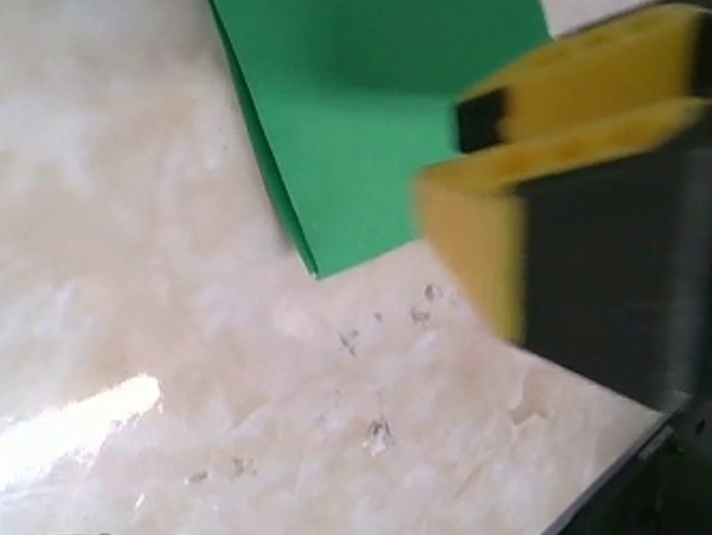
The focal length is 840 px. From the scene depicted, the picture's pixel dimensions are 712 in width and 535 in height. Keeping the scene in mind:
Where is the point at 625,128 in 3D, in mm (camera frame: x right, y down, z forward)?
(50, -26, 155)

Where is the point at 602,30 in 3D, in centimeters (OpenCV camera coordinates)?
(6.2, -5.9, 20.8)

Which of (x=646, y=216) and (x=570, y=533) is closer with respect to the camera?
(x=646, y=216)

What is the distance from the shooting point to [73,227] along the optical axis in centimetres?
20.3

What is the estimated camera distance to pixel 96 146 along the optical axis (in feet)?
0.676

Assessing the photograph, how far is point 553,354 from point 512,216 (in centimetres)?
3.3

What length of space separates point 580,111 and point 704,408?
0.388 metres

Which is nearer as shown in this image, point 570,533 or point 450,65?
point 450,65

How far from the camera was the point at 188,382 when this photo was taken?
0.235 m

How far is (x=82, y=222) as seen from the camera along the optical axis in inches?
8.08

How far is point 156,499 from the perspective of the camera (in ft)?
0.758

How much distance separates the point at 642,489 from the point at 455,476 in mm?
176

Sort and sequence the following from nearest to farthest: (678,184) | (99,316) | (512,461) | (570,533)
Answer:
(678,184), (99,316), (512,461), (570,533)

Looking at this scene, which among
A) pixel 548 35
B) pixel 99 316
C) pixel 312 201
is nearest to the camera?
pixel 99 316

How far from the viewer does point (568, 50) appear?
208 mm

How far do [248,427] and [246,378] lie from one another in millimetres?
15

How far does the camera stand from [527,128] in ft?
0.695

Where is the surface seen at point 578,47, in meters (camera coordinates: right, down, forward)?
(0.055, -0.054, 0.206)

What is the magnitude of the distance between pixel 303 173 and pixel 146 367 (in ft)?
0.242

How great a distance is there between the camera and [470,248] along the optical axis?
171mm

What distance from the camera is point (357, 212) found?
0.270 m

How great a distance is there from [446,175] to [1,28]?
0.103 meters

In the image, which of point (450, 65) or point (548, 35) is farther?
point (548, 35)
